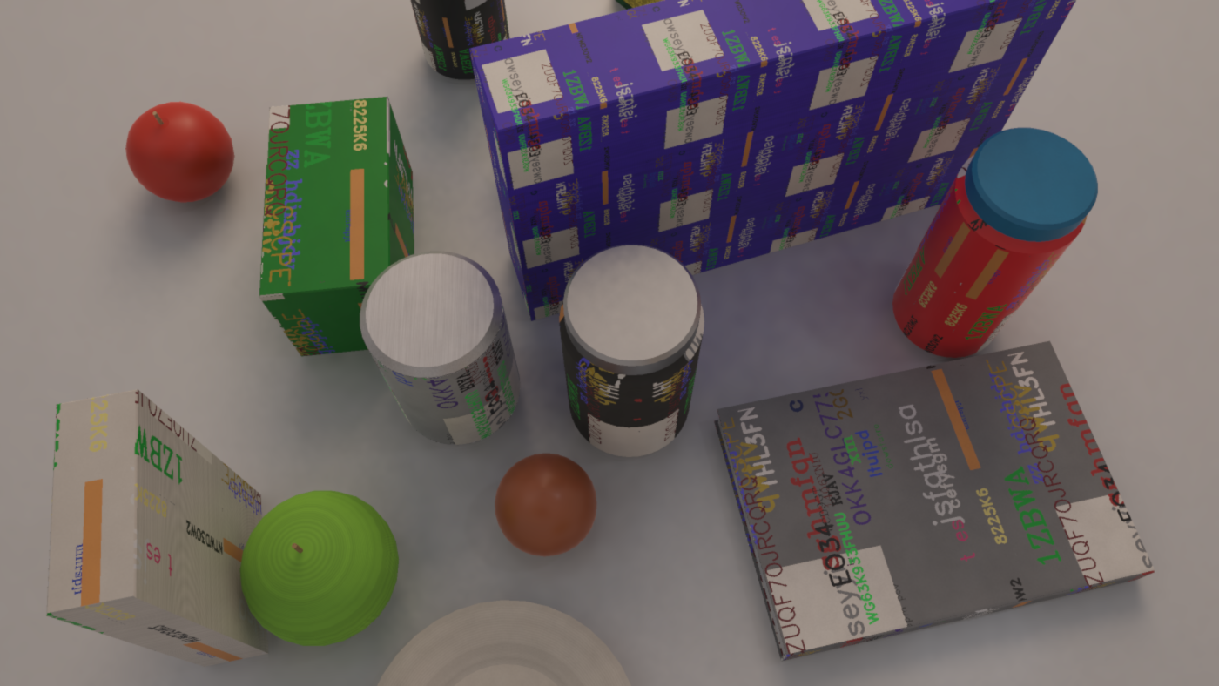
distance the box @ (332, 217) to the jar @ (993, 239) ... 362 millimeters
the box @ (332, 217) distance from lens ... 556 millimeters
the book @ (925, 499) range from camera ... 544 millimeters
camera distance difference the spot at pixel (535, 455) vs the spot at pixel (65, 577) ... 145 millimeters
